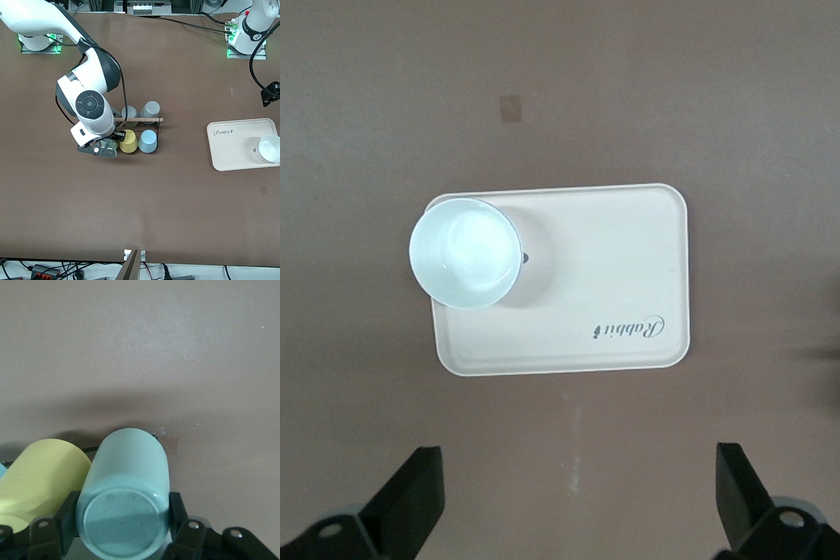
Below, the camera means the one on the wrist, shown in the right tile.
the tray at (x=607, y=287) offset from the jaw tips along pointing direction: 39.7 centimeters.
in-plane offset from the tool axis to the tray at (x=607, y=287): Right: 0.6 centimeters; up: 1.7 centimeters.
